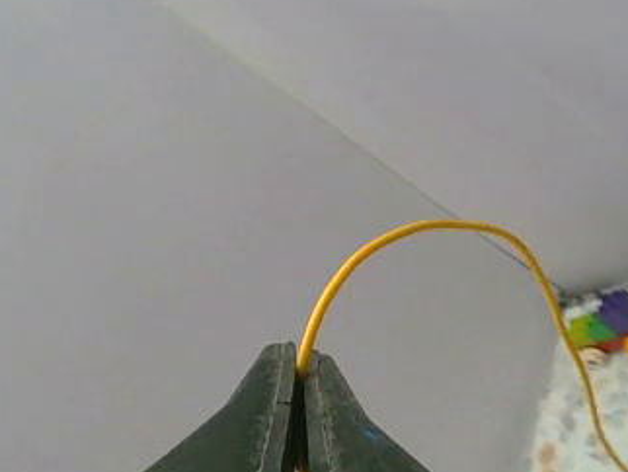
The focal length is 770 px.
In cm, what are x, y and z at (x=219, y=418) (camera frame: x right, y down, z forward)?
(-1.3, 2.5, 10.3)

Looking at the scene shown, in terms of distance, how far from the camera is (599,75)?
0.762 m

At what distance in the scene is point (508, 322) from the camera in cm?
99.4

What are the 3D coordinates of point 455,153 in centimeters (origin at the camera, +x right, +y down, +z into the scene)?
(16.8, -9.8, 91.9)

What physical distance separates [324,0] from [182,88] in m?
0.185

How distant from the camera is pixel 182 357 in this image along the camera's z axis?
755mm

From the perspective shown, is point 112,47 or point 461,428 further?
point 461,428

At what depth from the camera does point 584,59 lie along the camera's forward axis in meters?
0.754

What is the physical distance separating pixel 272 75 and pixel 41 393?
454 mm

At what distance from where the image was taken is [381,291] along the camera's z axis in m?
0.907

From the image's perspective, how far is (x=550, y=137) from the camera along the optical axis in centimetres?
84.6

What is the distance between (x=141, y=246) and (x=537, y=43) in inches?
17.35

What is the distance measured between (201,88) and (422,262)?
1.111ft

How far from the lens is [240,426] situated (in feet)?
0.323

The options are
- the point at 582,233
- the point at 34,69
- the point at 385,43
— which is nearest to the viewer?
the point at 34,69

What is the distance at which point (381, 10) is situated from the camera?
795mm

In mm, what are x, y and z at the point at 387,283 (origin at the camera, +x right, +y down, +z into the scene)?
(87, 58, 914)

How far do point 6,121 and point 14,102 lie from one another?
0.024 m

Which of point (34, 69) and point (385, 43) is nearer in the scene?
point (34, 69)

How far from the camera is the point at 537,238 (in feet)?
3.240

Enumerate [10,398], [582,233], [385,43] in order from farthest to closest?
[582,233] > [385,43] > [10,398]

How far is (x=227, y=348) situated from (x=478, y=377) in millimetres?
336

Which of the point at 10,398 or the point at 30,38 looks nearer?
the point at 10,398
